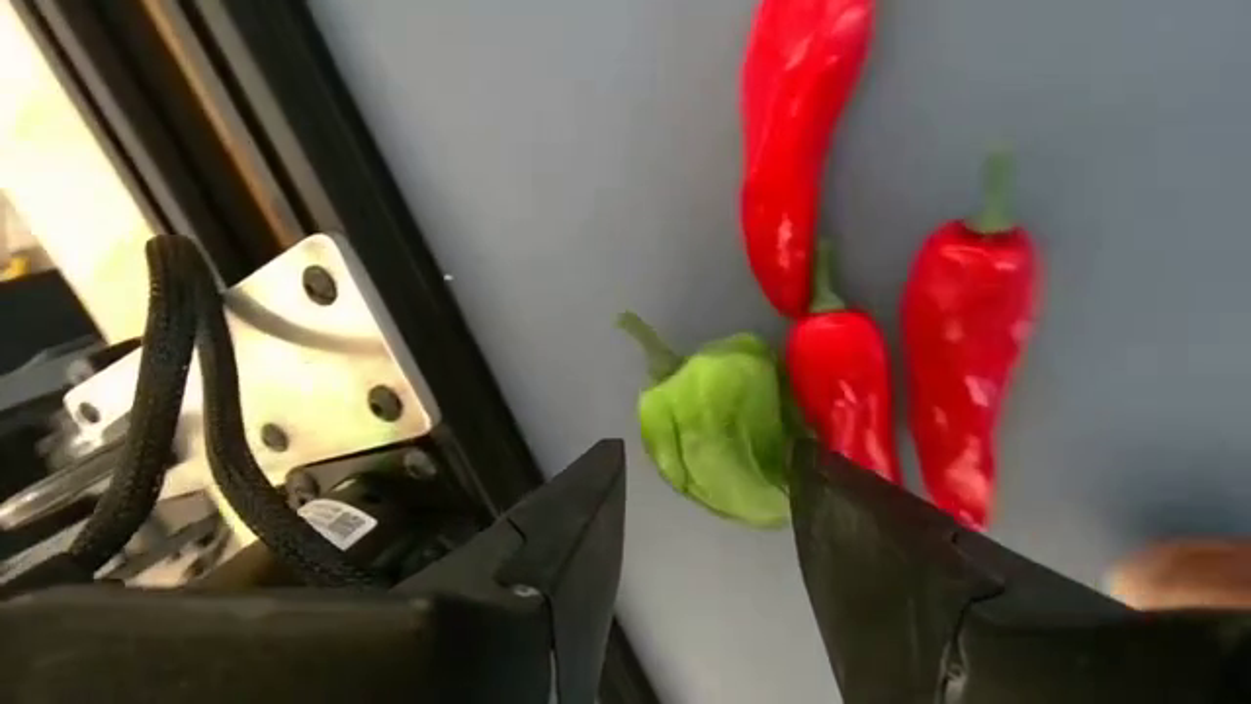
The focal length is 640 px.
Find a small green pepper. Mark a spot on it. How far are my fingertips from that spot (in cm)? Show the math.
Where the fingertips would meet: at (690, 468), depth ≈ 11.0 cm
Small green pepper: at (722, 419), depth ≈ 11.8 cm
Forward = object depth - fingertip depth = 11.8 - 11.0 = 0.8 cm
Right of the fingertips ≈ 0.7 cm
Down from the fingertips ≈ -0.8 cm
Total distance = √(forward² + right² + down²) = √(0.8² + 0.7² + (-0.8)²) = 1.3 cm
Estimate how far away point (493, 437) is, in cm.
16.8
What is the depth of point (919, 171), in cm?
11.0
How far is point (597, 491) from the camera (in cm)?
8.7
